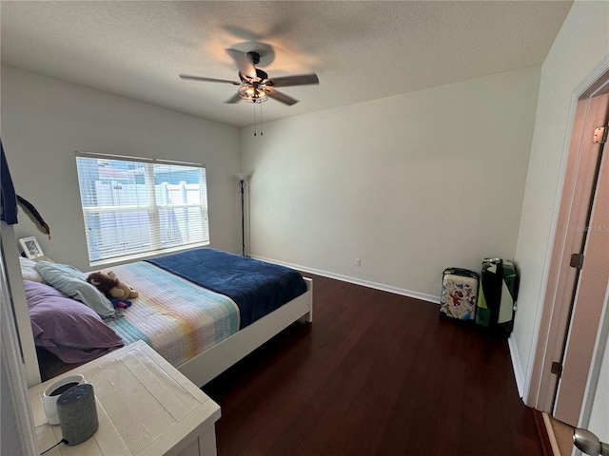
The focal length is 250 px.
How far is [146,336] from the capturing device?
4.82ft

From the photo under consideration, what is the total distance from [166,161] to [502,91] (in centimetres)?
436

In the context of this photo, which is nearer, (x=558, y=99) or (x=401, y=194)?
(x=558, y=99)

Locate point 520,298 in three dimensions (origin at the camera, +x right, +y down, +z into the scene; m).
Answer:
(1.89, 0.62, 2.15)

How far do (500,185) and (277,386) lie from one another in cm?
291

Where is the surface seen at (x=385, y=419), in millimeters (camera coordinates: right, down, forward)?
(515, 1213, 1560)

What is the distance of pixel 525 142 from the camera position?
2.46 m

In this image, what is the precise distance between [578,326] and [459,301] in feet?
4.07

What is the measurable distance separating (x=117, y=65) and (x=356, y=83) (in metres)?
2.44

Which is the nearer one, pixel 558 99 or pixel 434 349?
pixel 558 99

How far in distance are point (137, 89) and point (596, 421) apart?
14.3ft

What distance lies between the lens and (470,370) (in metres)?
1.97

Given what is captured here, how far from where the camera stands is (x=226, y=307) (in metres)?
1.85

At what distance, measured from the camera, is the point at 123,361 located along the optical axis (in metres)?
1.21

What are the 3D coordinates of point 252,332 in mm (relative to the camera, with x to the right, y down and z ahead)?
(-421, 846, 2002)

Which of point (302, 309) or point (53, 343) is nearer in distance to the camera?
point (53, 343)

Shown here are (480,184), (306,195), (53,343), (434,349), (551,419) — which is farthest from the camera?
(306,195)

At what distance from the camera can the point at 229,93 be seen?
3115 mm

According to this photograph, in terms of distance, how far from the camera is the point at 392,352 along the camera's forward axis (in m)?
2.19

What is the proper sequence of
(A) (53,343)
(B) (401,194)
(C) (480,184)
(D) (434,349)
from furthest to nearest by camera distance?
(B) (401,194), (C) (480,184), (D) (434,349), (A) (53,343)

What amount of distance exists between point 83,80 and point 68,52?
2.26 feet

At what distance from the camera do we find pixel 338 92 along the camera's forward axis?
120 inches

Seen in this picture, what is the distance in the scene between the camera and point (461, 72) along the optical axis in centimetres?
253
